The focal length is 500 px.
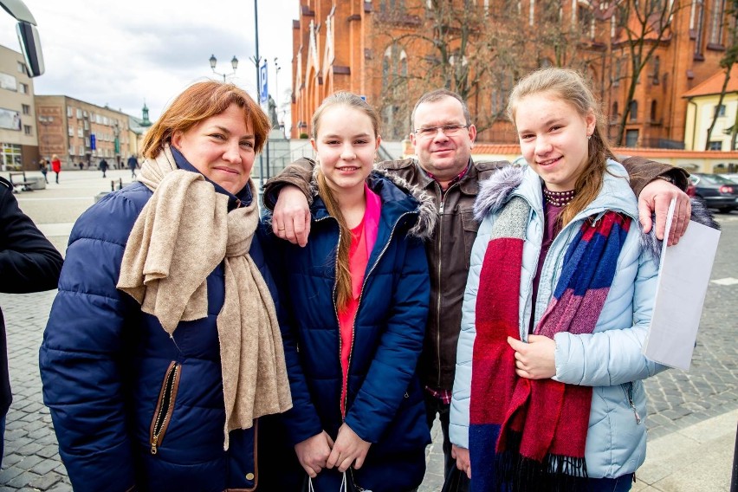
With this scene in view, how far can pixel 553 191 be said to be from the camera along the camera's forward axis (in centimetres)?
212

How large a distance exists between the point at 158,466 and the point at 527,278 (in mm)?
1581

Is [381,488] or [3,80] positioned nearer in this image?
[381,488]

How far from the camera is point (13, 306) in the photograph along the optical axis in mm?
7328

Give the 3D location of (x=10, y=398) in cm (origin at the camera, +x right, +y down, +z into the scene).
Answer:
(-194, 83, 270)

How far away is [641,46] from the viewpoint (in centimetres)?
2969

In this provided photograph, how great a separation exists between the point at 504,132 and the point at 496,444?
103 feet

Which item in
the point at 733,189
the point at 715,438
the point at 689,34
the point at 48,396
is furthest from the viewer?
the point at 689,34

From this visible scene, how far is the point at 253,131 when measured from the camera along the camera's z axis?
2.05m

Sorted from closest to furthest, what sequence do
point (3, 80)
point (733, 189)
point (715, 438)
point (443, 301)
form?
point (443, 301) < point (715, 438) < point (733, 189) < point (3, 80)

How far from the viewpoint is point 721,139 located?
40125mm

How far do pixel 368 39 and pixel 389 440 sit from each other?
93.9ft

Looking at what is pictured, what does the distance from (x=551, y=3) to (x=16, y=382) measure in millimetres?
24823

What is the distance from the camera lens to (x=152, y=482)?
1841mm

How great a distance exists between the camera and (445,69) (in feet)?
69.9

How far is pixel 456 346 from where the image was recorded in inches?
95.8

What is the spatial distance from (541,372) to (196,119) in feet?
5.34

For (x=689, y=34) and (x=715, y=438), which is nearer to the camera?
(x=715, y=438)

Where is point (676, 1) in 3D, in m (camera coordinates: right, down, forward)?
(19.79, -15.73, 31.98)

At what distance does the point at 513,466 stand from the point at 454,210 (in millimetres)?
1190

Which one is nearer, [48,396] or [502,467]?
[48,396]

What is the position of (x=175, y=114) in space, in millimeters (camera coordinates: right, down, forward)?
(-735, -498, 1890)

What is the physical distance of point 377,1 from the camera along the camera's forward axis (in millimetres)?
28328
